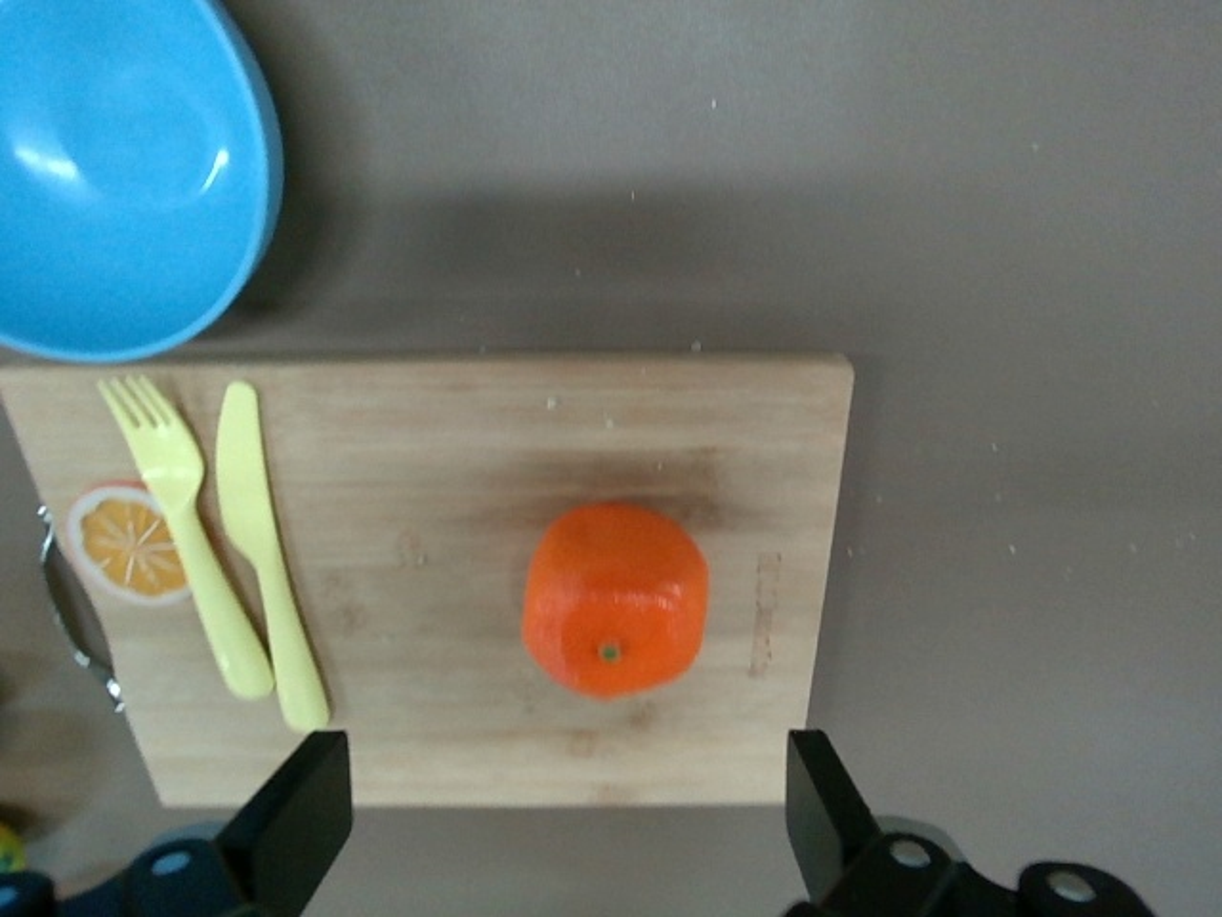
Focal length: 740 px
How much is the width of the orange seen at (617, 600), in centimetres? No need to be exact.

Maybe 7 cm.

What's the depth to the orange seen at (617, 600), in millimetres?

It's roughly 261 mm from the lens.

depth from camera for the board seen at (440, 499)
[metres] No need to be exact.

Looks like 0.30 m.

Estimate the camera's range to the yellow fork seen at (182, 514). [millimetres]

The camera is 298 mm from the yellow fork seen at (182, 514).

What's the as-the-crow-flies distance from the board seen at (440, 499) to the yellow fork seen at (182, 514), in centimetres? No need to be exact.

It's about 10 cm.

